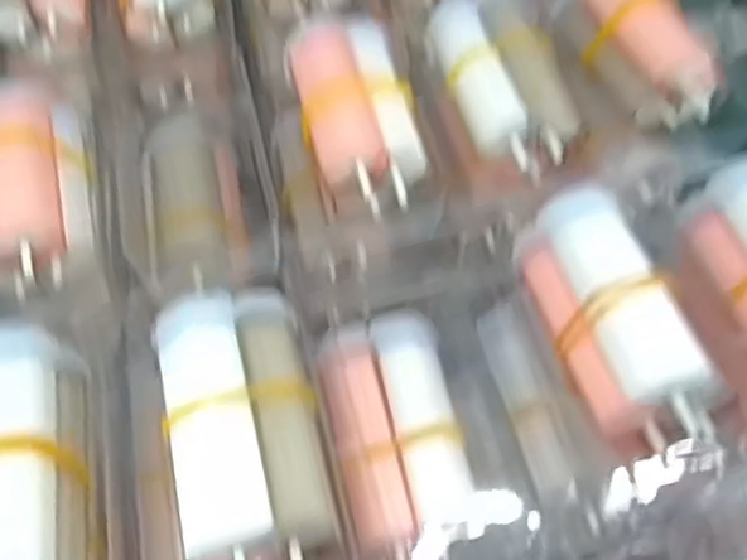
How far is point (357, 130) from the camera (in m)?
0.244
